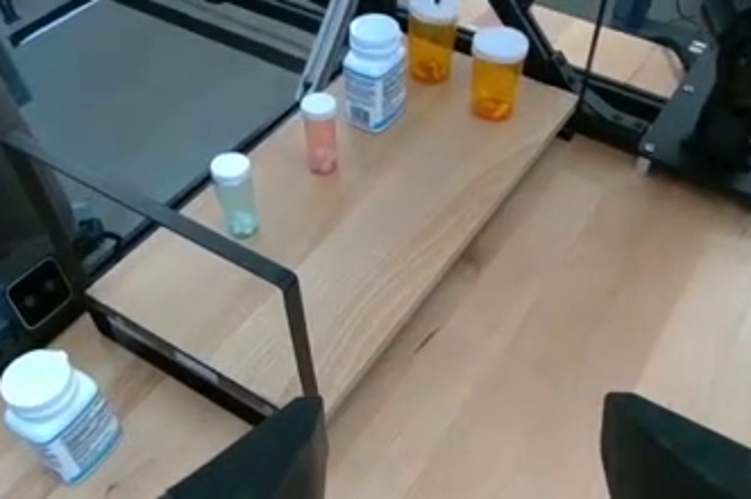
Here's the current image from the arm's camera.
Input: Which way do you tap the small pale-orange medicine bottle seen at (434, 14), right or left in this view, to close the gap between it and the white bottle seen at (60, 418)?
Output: Left.
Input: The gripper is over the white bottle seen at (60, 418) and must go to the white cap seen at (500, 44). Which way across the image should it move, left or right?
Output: Right.
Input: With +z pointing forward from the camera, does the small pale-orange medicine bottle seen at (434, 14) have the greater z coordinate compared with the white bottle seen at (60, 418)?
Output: Yes.
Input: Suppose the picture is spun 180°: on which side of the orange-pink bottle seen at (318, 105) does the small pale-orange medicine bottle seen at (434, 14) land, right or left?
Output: Left.
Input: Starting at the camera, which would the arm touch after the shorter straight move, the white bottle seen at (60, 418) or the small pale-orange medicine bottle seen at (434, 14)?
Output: The white bottle.
